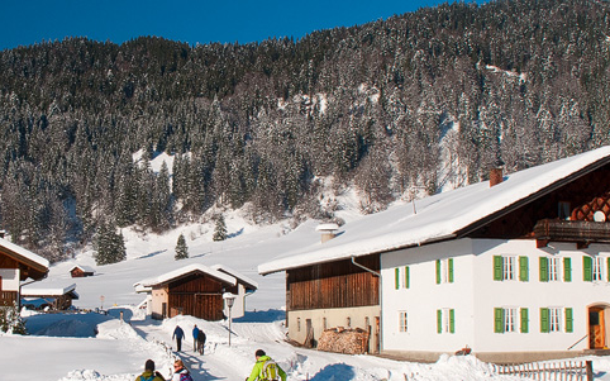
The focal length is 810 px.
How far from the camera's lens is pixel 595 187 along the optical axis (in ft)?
116

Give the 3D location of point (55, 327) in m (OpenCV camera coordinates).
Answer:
(-16.27, 8.91, 51.01)

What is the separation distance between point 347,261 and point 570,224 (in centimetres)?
1202

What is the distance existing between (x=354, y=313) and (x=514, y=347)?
1015 cm

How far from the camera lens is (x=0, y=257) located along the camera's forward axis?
47.8 metres

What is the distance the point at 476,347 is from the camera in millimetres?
31738

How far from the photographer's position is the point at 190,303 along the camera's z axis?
60.8 m

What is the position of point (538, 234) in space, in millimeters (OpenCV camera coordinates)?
(9106, 1796, 33134)

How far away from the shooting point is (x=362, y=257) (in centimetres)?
4024

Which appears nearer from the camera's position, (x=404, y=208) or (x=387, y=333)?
(x=387, y=333)

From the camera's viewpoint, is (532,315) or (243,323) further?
(243,323)

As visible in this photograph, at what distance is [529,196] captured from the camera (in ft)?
108

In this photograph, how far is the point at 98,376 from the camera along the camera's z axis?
24023 millimetres

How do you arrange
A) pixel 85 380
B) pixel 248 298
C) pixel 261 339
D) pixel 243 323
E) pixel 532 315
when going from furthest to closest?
pixel 248 298
pixel 243 323
pixel 261 339
pixel 532 315
pixel 85 380

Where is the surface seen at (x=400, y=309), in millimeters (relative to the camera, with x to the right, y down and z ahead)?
(4228, 5372, 36836)

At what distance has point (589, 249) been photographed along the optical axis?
34782 millimetres

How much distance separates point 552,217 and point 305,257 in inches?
569

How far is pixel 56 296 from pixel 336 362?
43115 millimetres

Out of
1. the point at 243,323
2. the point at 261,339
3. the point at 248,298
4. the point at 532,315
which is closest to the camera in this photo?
the point at 532,315

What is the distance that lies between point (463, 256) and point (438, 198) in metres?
14.9

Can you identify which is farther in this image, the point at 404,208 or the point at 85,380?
the point at 404,208

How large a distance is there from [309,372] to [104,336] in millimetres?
20080

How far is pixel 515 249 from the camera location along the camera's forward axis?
109 feet
